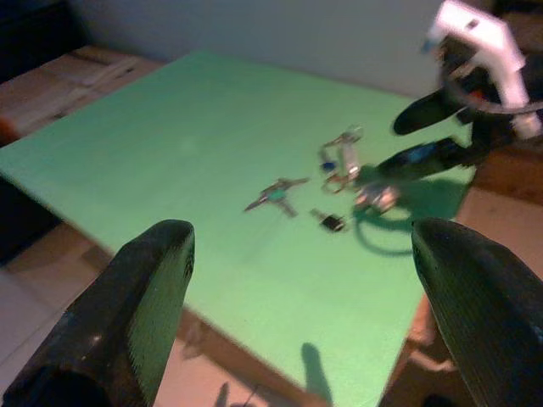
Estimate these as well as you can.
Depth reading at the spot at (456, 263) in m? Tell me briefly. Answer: The depth is 0.080 m.
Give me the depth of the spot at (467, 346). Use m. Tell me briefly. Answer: Looks like 0.074 m.
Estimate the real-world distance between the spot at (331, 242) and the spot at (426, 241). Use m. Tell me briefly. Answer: roughly 0.268 m
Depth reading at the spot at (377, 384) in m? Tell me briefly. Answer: Close to 0.266 m.
